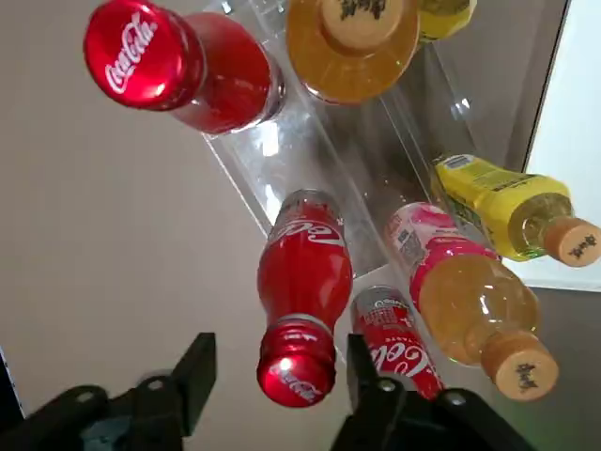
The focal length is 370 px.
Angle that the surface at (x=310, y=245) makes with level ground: 73°
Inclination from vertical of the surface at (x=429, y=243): 2°
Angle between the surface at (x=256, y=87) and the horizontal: 74°
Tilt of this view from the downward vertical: 18°
